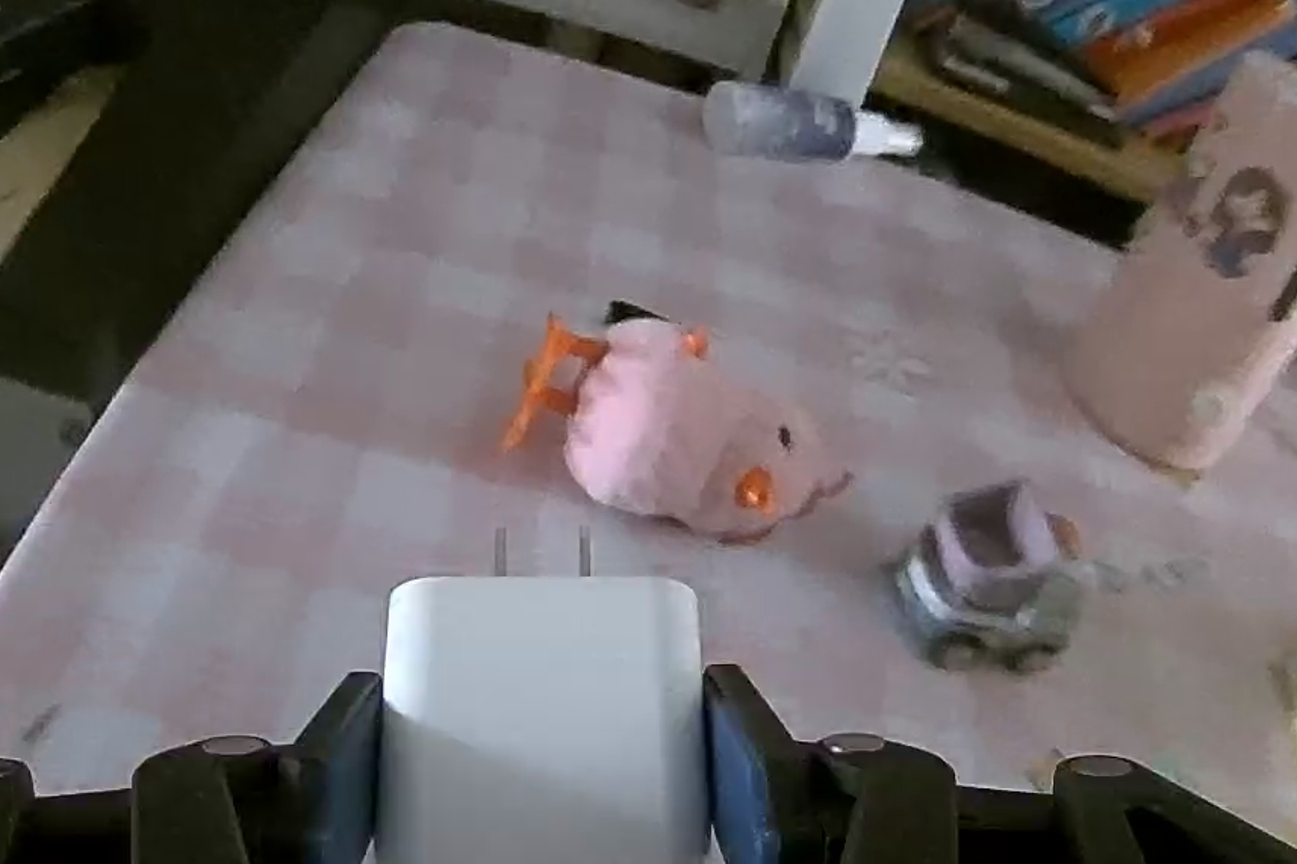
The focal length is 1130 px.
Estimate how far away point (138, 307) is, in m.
0.334
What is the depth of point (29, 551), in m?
0.264
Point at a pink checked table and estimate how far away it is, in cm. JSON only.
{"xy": [306, 348], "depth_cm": 34.3}
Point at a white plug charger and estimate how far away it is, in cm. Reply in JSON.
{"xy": [541, 742], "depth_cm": 12.2}
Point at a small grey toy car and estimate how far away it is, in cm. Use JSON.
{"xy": [987, 583], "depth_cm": 29.4}
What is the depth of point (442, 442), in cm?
32.9
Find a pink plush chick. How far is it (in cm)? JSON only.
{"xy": [677, 447], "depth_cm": 29.9}
